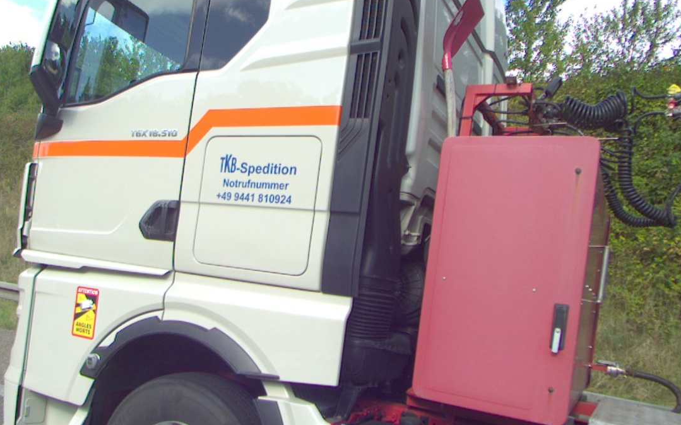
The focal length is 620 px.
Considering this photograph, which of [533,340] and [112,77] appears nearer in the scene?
[533,340]

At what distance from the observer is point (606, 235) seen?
243 cm

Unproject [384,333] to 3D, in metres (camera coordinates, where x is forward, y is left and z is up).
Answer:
(2.57, -0.18, -0.48)

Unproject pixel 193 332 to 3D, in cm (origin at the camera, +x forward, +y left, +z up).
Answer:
(273, 66, -52)

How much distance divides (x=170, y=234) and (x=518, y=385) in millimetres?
1655

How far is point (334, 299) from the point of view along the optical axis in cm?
253

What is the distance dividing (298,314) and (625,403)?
198cm

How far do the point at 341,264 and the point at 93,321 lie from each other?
138 cm

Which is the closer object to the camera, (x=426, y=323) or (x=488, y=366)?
(x=488, y=366)

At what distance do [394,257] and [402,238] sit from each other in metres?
0.12

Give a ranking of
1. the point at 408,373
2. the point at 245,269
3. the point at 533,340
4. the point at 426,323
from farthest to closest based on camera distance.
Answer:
the point at 426,323, the point at 408,373, the point at 245,269, the point at 533,340

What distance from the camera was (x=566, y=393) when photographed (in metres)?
2.40

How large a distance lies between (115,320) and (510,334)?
1.81 m

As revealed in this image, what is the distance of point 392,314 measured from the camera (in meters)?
2.60

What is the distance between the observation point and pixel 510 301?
99.0 inches

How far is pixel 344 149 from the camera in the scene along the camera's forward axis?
2.56 m

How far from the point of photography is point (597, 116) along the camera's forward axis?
2977 millimetres

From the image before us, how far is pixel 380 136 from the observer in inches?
99.1

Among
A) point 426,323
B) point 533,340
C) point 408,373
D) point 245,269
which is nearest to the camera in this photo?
point 533,340

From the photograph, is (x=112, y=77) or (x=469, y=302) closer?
(x=469, y=302)

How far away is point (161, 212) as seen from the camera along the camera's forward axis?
293 cm

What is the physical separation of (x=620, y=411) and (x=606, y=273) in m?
1.11

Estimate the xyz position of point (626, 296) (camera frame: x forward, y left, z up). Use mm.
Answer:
(2423, -1043, -303)
